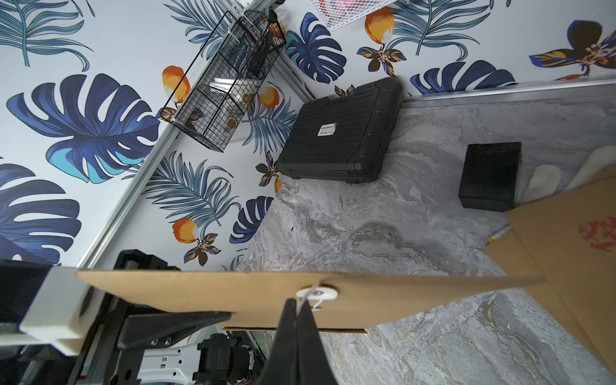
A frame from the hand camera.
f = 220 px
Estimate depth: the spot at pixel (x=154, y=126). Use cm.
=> Depth: 60 centimetres.
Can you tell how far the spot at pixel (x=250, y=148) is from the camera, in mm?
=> Maybe 784 millimetres.
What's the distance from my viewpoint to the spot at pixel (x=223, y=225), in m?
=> Depth: 0.78 metres.
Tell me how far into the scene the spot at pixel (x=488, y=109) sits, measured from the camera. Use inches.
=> 18 inches, roughly.
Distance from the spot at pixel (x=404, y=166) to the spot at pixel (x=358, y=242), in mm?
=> Roughly 203 millimetres in a straight line.
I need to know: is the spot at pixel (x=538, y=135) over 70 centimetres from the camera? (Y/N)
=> N
